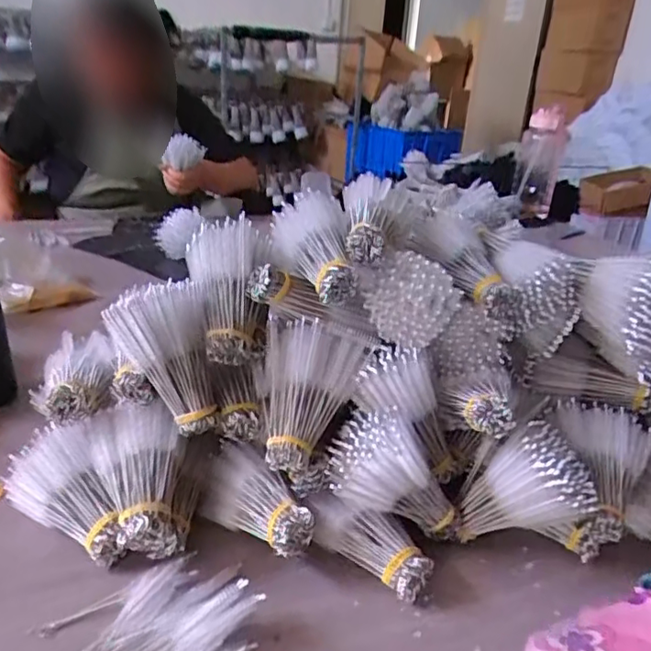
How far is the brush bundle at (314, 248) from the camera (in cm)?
48.6
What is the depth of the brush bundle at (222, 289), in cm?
48.4
